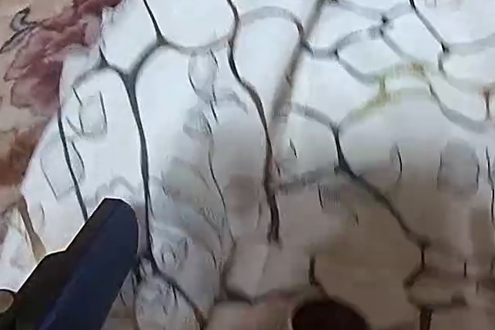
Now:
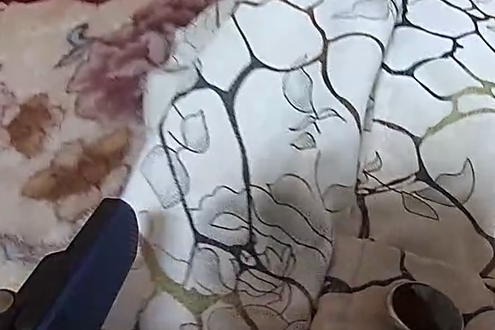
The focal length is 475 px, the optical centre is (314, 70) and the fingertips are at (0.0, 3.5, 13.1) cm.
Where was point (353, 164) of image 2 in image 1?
[258, 154]
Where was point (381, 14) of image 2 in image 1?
out of view
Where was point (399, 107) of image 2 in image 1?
[318, 90]
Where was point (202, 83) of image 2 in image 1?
[103, 64]
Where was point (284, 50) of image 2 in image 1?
[193, 28]
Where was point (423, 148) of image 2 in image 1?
[343, 137]
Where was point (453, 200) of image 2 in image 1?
[377, 196]
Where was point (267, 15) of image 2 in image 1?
out of view
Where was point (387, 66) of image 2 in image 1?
[308, 46]
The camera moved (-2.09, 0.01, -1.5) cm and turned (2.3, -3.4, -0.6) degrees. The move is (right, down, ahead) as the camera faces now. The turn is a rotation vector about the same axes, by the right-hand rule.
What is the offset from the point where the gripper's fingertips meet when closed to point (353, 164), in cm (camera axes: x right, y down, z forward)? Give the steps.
Match in image 1: (258, 154)
Lens distortion: small
Corrected for the turn = (258, 154) rotated by (-2.3, 3.4, 0.6) degrees = (285, 173)
Parallax in x = 285 − 353 = -68 px
Pixels from centre = 285 − 314 = -29 px
Depth = (focal length × move right − pixels from centre × move ahead) ÷ parallax = (475 × (-2.09) − (-29) × (-1.5)) ÷ (-68) = (-992.75 − 43.5) ÷ (-68) = -1036.25 ÷ (-68) = 15.2 cm
Right of the camera = (x − centre x) × depth ÷ focal length = (353 − 314) × 15.2 ÷ 475 = 1.2 cm
Down from the camera = (y − centre y) × depth ÷ focal length = (164 − 70) × 15.2 ÷ 475 = 3.0 cm
Offset = (right, down, depth) − fingertips = (1.2, 3.0, 15.2) − (0.0, 3.5, 13.1) = (1.2, -0.5, 2.1) cm
Between the fingers? no
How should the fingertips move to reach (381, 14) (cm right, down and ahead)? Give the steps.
Match in image 1: out of view, so can't triangulate
Depth by eye ≈ 18.3 cm
Right of the camera = (x − centre x) × depth ÷ focal length = (381 − 314) × 18.3 ÷ 475 = 2.6 cm
Down from the camera = (y − centre y) × depth ÷ focal length = (14 − 70) × 18.3 ÷ 475 = -2.2 cm
Offset = (right, down, depth) − fingertips = (2.6, -2.2, 18.3) − (0.0, 3.5, 13.1) = (2.6, -5.7, 5.2) cm
Between the fingers? no
